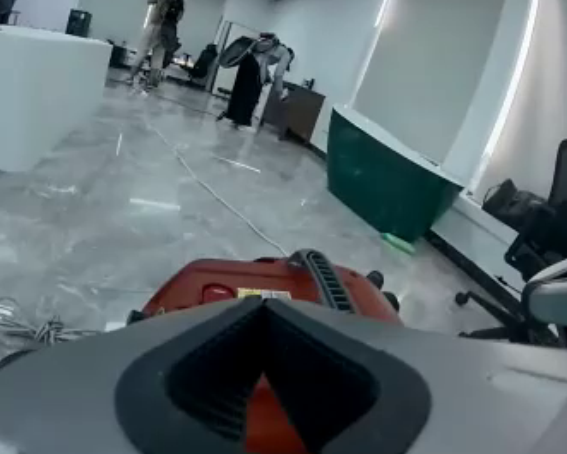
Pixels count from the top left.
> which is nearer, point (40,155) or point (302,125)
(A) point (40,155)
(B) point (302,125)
A
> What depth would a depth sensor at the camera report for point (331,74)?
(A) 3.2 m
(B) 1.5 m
A
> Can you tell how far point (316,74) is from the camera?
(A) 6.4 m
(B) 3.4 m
B
